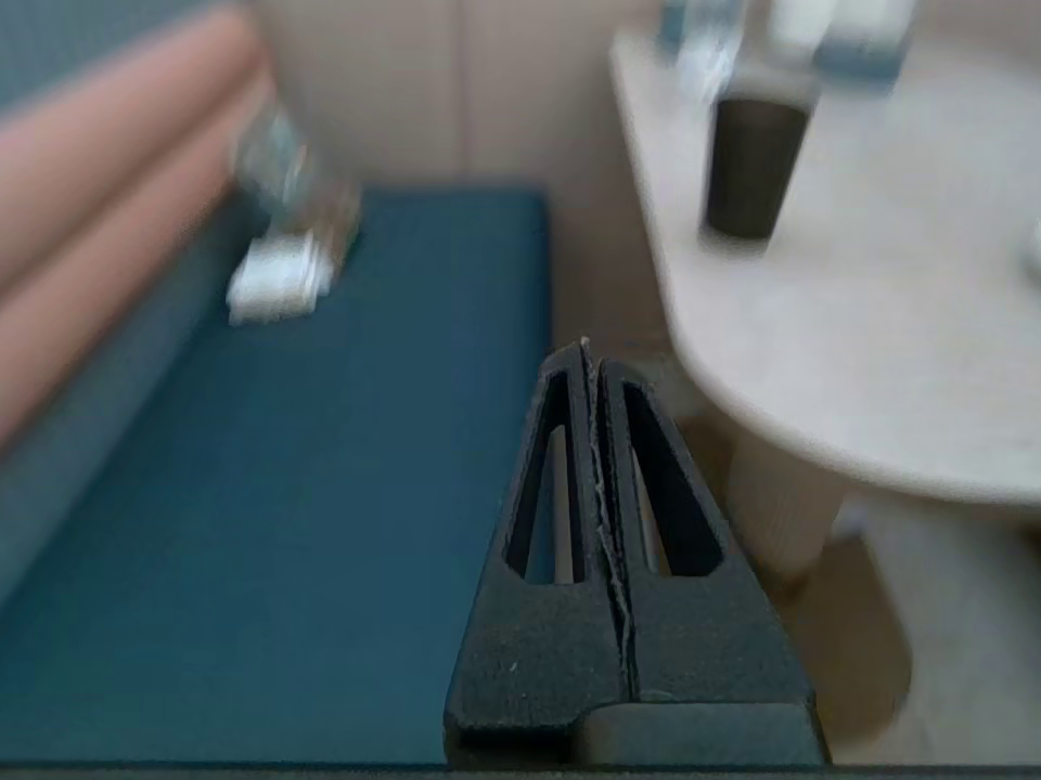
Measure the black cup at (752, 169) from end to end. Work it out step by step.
Physical size ≈ 10.4 cm
Edges: (740, 238), (765, 99)
Size in the image = √((765 − 740)² + (238 − 99)²) = 141 px
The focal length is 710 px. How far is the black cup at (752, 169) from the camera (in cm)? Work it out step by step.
Depth = focal length × physical size ÷ size in the image = 710 × 10.4 ÷ 141 = 52.4 cm
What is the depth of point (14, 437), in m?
0.649
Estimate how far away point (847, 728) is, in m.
0.932
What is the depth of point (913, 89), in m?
0.924
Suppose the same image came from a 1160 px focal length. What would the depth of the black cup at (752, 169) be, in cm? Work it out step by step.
Depth = focal length × physical size ÷ size in the image = 1160 × 10.4 ÷ 141 = 85.6 cm
